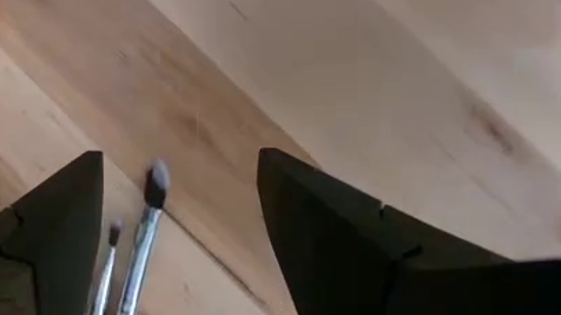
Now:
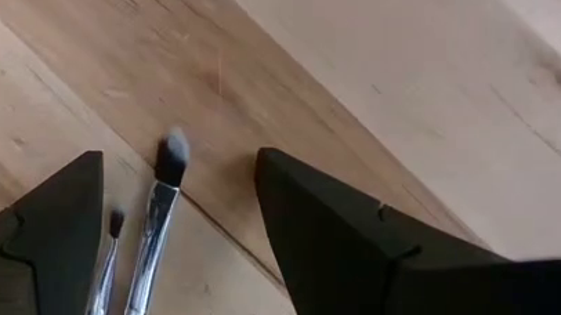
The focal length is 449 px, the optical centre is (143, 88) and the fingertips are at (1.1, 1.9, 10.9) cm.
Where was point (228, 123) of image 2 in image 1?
[202, 157]
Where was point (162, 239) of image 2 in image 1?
[149, 249]
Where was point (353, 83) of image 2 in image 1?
[307, 126]
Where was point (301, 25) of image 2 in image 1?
[265, 78]
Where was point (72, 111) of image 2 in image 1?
[79, 144]
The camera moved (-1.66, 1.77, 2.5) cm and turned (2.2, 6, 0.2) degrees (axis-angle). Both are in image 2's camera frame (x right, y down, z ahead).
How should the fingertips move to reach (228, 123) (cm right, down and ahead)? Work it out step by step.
Match in image 1: (202, 157)
Lens distortion: small
Corrected for the turn = (202, 157) rotated by (-2.2, -6, -0.2) degrees = (155, 174)
Disparity in x = 155 - 228 = -73 px
Pixels from centre = 155 - 143 = 12 px
Depth = (focal length * move right - pixels from centre * move ahead) / disparity = (449 * (-1.66) - 12 * 2.5) / (-73) = (-745.34 - 30) / (-73) = -775.34 / (-73) = 10.6 cm
Right of the camera = (x - centre x) * depth / focal length = (228 - 143) * 10.6 / 449 = 2.0 cm
Down from the camera = (y - centre y) * depth / focal length = (123 - 88) * 10.6 / 449 = 0.8 cm
Offset = (right, down, depth) - fingertips = (2.0, 0.8, 10.6) - (1.1, 1.9, 10.9) = (0.9, -1.1, -0.3) cm
If I closed now, would that point be between the fingertips? maybe
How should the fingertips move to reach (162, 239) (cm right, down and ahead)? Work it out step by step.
Match in image 1: (149, 249)
Lens distortion: small
Corrected for the turn = (149, 249) rotated by (-2.2, -6, -0.2) degrees = (102, 270)
Disparity in x = 102 - 162 = -60 px
Pixels from centre = 102 - 143 = -41 px
Depth = (focal length * move right - pixels from centre * move ahead) / disparity = (449 * (-1.66) - (-41) * 2.5) / (-60) = (-745.34 - (-102.5)) / (-60) = -642.84 / (-60) = 10.7 cm
Right of the camera = (x - centre x) * depth / focal length = (162 - 143) * 10.7 / 449 = 0.5 cm
Down from the camera = (y - centre y) * depth / focal length = (239 - 88) * 10.7 / 449 = 3.6 cm
Offset = (right, down, depth) - fingertips = (0.5, 3.6, 10.7) - (1.1, 1.9, 10.9) = (-0.6, 1.7, -0.2) cm
If I closed now, would that point be between the fingertips? maybe
